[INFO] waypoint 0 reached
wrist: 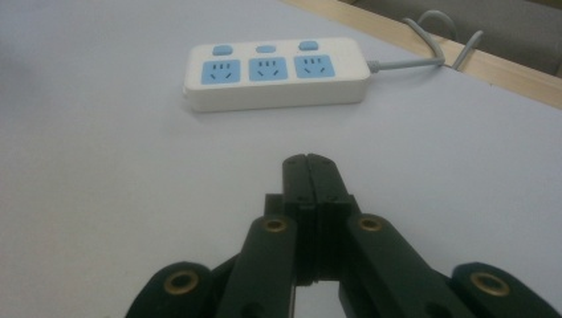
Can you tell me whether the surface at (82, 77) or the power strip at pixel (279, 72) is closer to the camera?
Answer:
the power strip at pixel (279, 72)
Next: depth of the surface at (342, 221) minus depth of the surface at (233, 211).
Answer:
-13 cm
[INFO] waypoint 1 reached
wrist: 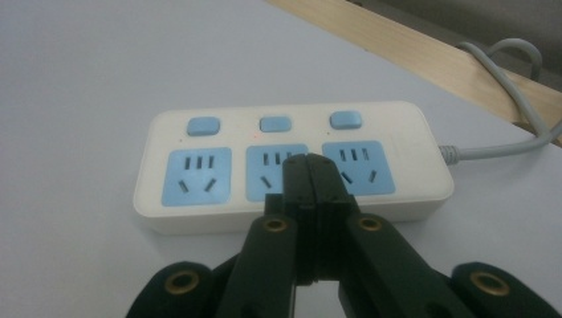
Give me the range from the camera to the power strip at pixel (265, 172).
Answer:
15 cm
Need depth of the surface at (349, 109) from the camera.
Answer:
18 cm
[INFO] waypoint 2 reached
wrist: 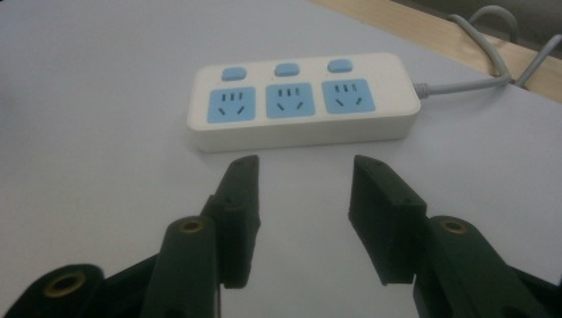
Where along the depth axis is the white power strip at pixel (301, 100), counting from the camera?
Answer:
21 cm
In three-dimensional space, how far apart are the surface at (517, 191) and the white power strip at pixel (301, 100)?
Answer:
16 cm
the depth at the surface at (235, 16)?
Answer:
33 cm
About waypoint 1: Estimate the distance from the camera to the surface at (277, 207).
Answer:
9 cm
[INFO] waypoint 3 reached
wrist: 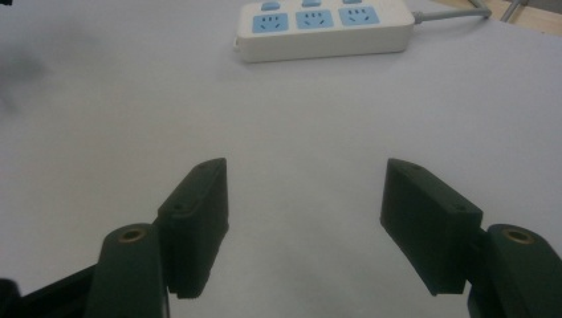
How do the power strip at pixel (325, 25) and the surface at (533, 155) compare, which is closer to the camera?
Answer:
the surface at (533, 155)
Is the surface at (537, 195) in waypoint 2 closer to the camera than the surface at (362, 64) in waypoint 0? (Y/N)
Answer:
Y
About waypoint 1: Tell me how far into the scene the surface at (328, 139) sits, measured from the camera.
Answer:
16 cm
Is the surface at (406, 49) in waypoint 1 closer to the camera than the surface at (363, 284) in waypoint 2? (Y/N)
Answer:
N
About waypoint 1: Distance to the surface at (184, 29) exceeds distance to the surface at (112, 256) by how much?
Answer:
12 cm
